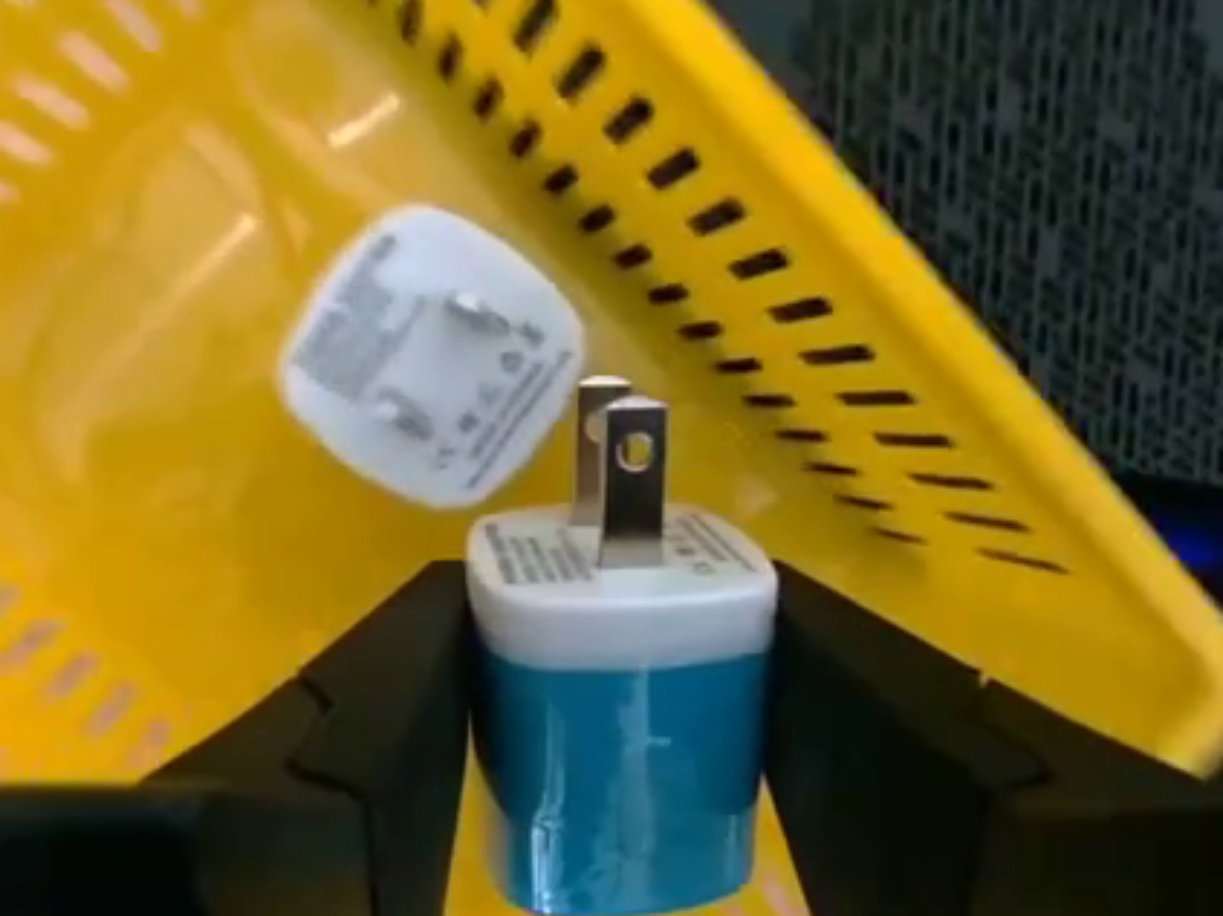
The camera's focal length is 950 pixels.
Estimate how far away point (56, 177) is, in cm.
12.8
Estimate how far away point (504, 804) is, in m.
0.086
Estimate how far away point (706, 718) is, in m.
0.083
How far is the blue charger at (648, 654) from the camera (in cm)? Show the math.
Real size ~ 2.7 cm
Opposite edges: (477, 664), (771, 647)
Apparent size = sqrt((771 - 477)**2 + (664 - 647)**2) = 294 px
Distance = focal length * real size / apparent size = 950 * 2.7 / 294 = 8.7 cm
